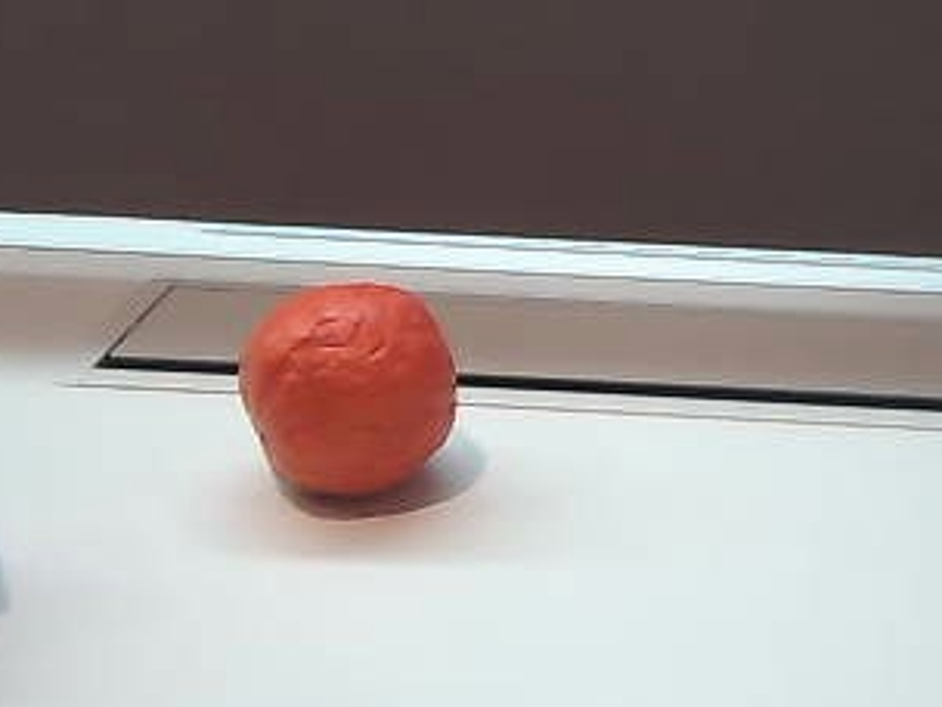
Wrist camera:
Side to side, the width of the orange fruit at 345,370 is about 7cm.
